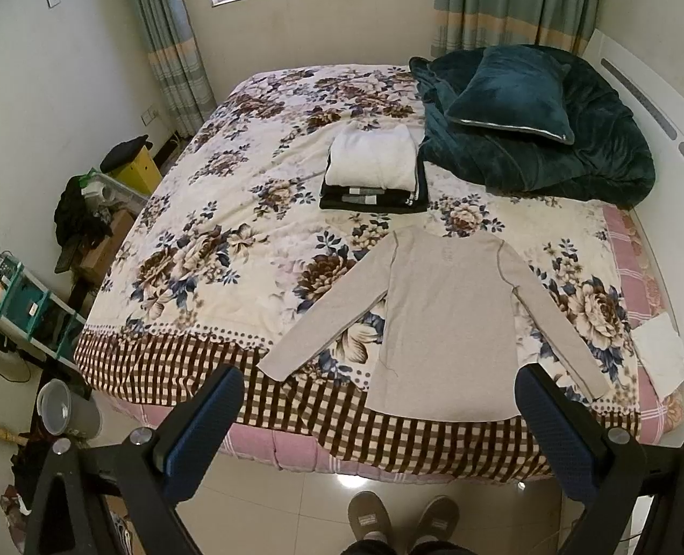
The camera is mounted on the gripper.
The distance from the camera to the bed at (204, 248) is 87.1 cm.
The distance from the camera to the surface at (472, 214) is 86.9 cm.
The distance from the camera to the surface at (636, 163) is 73.8 cm.
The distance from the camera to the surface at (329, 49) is 185.2 cm.
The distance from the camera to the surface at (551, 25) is 119.7 cm.
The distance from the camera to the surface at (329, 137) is 108.9 cm.
